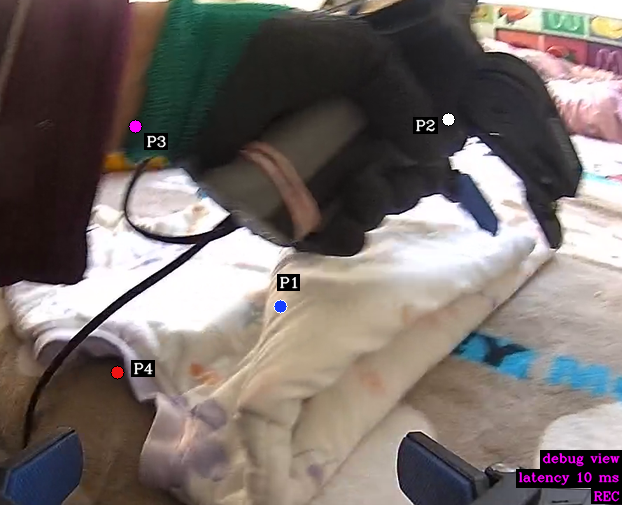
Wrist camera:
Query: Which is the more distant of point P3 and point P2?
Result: Point P2.
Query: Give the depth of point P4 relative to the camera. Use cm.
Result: 22.4cm.
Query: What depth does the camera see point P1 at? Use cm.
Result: 22.9cm.
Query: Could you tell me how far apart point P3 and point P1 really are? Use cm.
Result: 10.0cm.
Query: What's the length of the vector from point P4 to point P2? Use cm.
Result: 19.5cm.
